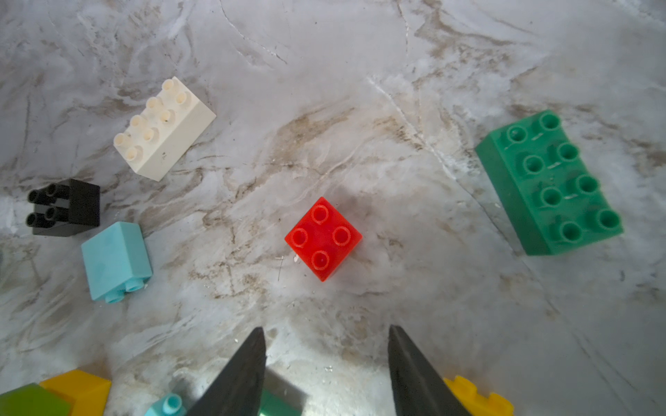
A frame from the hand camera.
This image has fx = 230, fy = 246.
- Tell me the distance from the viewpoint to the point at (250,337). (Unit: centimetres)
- 8.6 centimetres
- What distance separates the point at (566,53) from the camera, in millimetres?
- 143 millimetres
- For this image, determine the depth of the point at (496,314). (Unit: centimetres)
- 12.4 centimetres
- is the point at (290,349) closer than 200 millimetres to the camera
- Yes
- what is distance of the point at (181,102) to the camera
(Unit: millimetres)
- 158 millimetres
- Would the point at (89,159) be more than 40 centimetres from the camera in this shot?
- No
